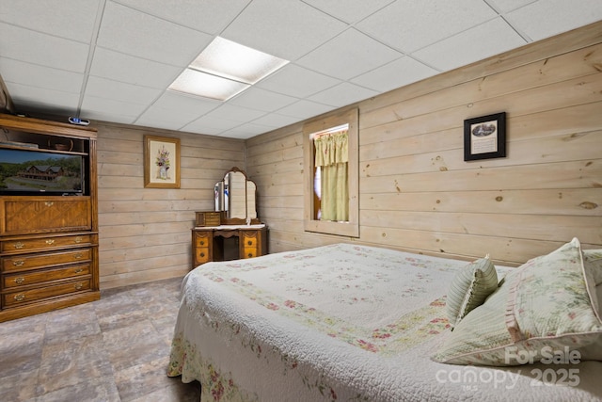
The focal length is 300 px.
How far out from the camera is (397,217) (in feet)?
9.50

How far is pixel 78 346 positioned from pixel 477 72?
12.6 ft

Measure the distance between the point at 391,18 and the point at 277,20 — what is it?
67 cm

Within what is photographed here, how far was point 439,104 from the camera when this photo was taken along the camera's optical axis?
2561mm

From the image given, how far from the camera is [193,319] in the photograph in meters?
1.79

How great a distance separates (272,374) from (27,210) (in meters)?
3.43

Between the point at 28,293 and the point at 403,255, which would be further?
the point at 28,293

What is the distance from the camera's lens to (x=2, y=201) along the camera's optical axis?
298 centimetres

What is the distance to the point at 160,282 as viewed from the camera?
14.0ft

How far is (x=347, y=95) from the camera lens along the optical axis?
3031 millimetres

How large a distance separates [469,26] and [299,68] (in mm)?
1183

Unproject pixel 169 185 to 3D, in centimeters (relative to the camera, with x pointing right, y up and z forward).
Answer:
(-196, 23, 448)

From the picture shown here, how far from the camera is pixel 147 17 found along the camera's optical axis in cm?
170

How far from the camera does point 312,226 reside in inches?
153

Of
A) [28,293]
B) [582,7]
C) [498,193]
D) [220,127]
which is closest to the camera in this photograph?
[582,7]

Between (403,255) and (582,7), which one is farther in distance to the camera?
(403,255)

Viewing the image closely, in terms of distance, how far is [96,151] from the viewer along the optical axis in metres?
3.65

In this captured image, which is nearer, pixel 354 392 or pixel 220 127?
pixel 354 392

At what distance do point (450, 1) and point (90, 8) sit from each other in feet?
6.33

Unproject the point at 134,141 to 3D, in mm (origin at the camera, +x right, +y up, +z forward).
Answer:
(-2329, 831, 4207)

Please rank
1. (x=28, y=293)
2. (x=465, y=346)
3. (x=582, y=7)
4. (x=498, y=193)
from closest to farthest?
(x=465, y=346), (x=582, y=7), (x=498, y=193), (x=28, y=293)

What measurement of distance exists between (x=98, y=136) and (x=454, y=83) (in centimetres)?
421

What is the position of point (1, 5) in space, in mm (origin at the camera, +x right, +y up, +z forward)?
(-1580, 1032, 1582)
